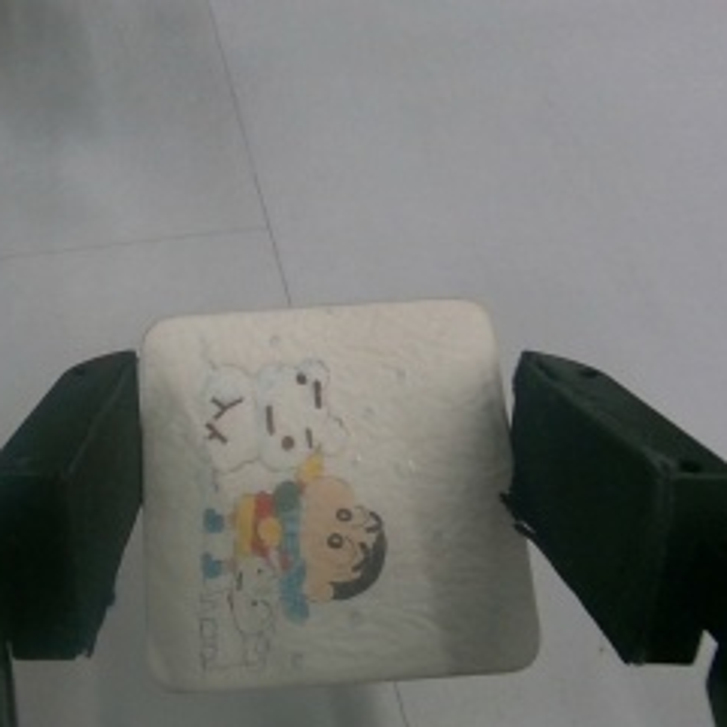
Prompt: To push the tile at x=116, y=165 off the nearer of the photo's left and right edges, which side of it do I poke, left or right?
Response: right

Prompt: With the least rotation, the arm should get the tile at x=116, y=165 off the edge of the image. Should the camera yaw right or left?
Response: right

